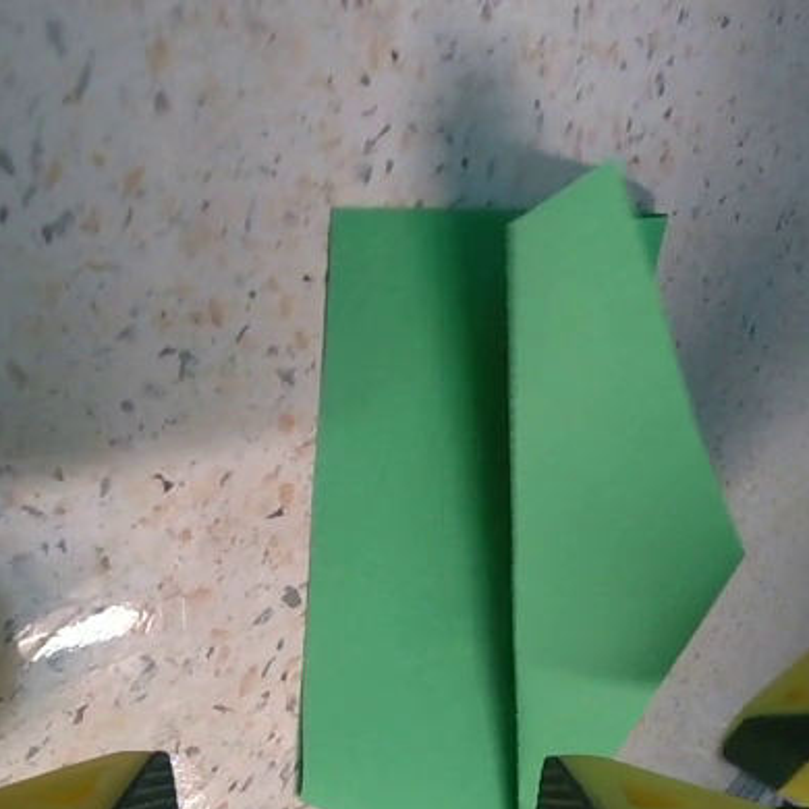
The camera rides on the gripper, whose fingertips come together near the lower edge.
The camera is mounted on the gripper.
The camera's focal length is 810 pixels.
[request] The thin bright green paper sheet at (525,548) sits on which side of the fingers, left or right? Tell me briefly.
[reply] Right.
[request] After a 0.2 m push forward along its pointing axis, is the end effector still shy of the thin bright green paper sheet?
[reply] no
